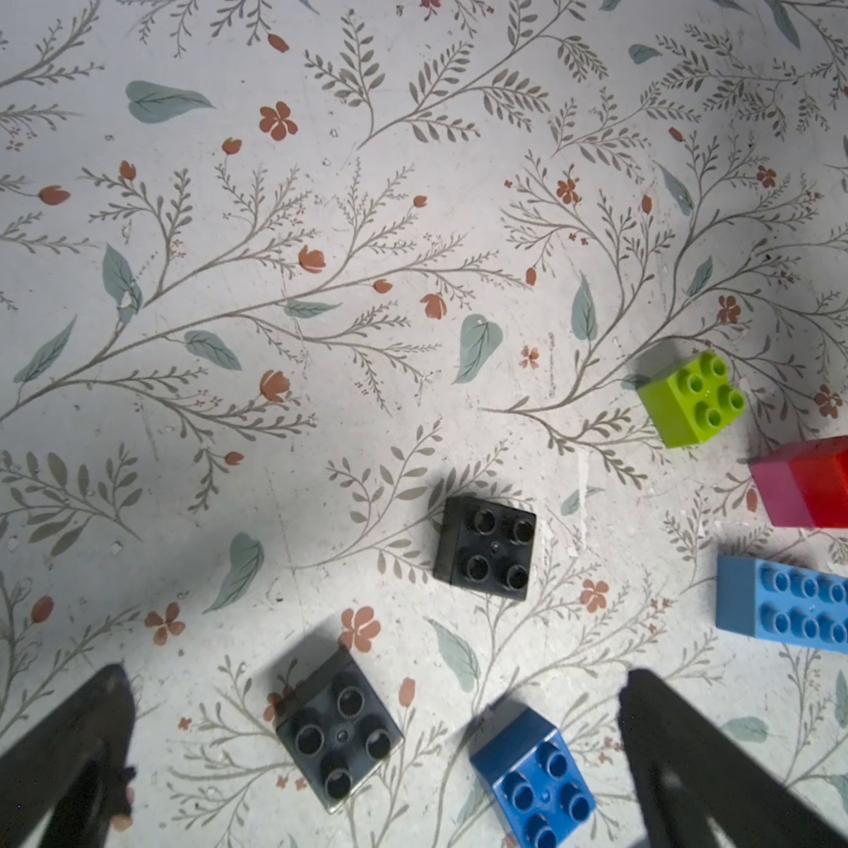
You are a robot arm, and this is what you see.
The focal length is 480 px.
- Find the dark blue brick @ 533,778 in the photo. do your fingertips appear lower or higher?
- Higher
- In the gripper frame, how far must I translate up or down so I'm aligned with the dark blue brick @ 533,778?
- Down: 9.4cm
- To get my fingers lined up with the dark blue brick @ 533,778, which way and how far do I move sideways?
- Right: 5.1cm
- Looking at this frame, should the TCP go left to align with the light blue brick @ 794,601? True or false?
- False
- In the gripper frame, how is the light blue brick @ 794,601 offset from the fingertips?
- Right: 18.0cm, then down: 7.3cm, then forward: 9.2cm
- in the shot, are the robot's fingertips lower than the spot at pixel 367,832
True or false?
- False
